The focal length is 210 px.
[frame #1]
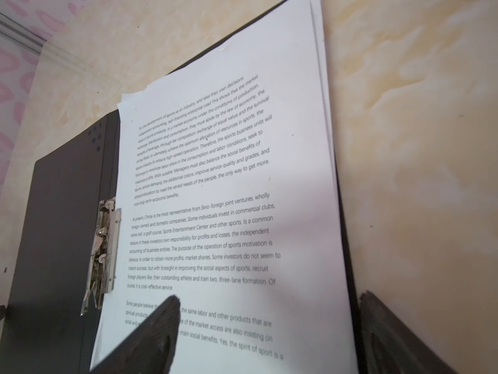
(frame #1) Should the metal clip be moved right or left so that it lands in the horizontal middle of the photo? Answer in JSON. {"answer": "right"}
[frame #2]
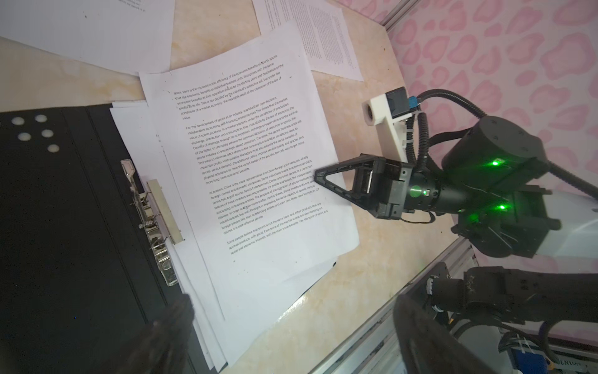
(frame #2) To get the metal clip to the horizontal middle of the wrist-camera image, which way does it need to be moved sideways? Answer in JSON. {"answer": "right"}
